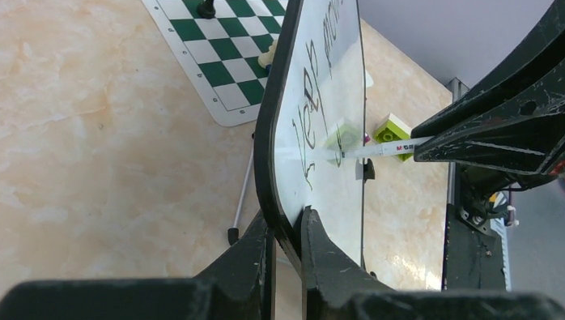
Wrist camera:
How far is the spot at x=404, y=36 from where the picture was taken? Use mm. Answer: Around 781 mm.
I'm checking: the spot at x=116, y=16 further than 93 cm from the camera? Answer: No
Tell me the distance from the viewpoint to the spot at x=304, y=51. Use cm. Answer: About 15.9 cm.
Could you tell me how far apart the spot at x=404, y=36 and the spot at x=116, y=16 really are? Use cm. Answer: ~60.2 cm
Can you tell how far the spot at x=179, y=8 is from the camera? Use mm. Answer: Approximately 472 mm.
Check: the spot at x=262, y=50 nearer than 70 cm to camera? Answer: Yes
